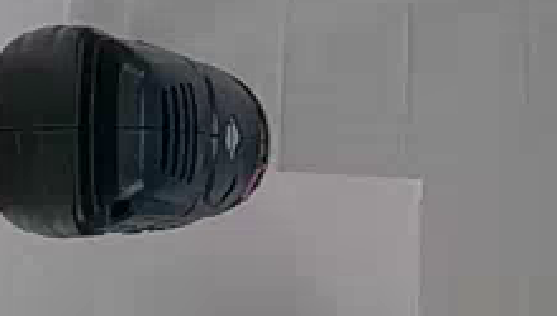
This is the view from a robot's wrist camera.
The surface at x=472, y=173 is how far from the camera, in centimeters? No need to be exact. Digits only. 107
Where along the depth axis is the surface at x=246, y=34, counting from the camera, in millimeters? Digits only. 998
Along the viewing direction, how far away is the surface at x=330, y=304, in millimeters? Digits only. 413
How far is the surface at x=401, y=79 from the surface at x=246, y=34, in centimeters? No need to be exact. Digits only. 30
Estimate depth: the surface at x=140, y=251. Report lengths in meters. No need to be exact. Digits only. 0.39
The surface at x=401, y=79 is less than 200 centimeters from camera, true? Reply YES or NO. YES
